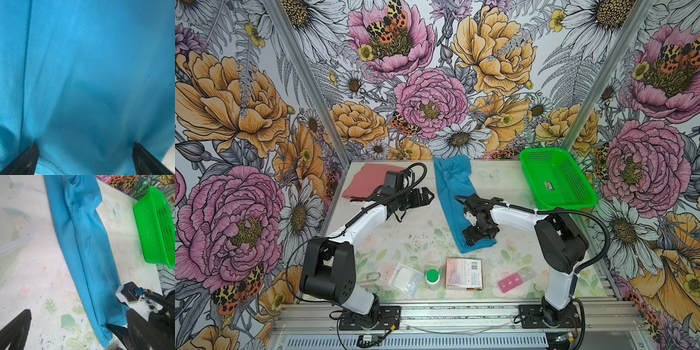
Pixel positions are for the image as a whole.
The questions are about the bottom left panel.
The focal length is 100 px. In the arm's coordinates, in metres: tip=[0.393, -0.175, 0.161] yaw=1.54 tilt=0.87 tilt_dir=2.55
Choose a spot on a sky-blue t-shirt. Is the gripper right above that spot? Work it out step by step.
Sky-blue t-shirt: pixel (83, 238)
Going straight down, the gripper lands at: (41, 298)
Error right in the image ~ 0.100 m
Error up in the image ~ 0.151 m
Image right, in the arm's axes = (cos(yaw), sin(yaw)) = (cos(1.54), sin(1.54)) = (0.031, 1.000)
Image up, in the arm's axes = (-sin(yaw), cos(yaw)) = (-1.000, 0.031)
Move = error right * image right + error up * image up = 0.100 * (0.031, 1.000) + 0.151 * (-1.000, 0.031) = (-0.148, 0.105) m
Goal = tip + move = (0.393, -0.175) + (-0.148, 0.105) = (0.245, -0.070) m
Length of the move = sqrt((-0.148)**2 + 0.105**2) = 0.181 m
Lined up (within 0.02 m)? 0.181 >= 0.02, so no
